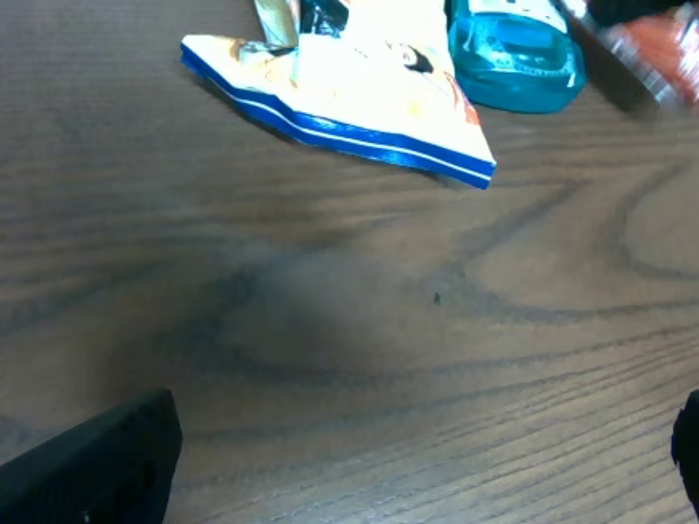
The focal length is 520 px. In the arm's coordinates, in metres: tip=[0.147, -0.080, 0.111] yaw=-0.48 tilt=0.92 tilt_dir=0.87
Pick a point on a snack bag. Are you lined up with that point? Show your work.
Snack bag: at (347, 82)
Going straight down, the gripper lands at: (332, 450)
Gap right in the image ≈ -0.011 m, ignoring height (the point only appears right of the landing spot because of the viewpoint)
Gap up in the image ≈ 0.141 m
Image right, in the arm's axes = (cos(yaw), sin(yaw)) = (cos(-0.48), sin(-0.48)) = (0.887, -0.462)
Image up, in the arm's axes = (-sin(yaw), cos(yaw)) = (0.462, 0.887)
Move = gap right · image right + gap up · image up = -0.011 · (0.887, -0.462) + 0.141 · (0.462, 0.887) = (0.055, 0.130) m
Target = tip + move = (0.147, -0.080) + (0.055, 0.130) = (0.202, 0.050) m
Distance to move = √(0.055² + 0.130²) = 0.141 m
Lined up (within 0.02 m)? 0.141 ≥ 0.02, so no
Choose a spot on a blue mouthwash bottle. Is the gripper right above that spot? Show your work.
Blue mouthwash bottle: at (519, 65)
Going straight down, the gripper lands at: (332, 450)
Gap right in the image ≈ 0.074 m
Gap up in the image ≈ 0.182 m
Image right, in the arm's axes = (cos(yaw), sin(yaw)) = (cos(-0.48), sin(-0.48)) = (0.887, -0.462)
Image up, in the arm's axes = (-sin(yaw), cos(yaw)) = (0.462, 0.887)
Move = gap right · image right + gap up · image up = 0.074 · (0.887, -0.462) + 0.182 · (0.462, 0.887) = (0.150, 0.127) m
Target = tip + move = (0.147, -0.080) + (0.150, 0.127) = (0.297, 0.047) m
Distance to move = √(0.150² + 0.127²) = 0.197 m
Lined up (within 0.02 m)? 0.197 ≥ 0.02, so no
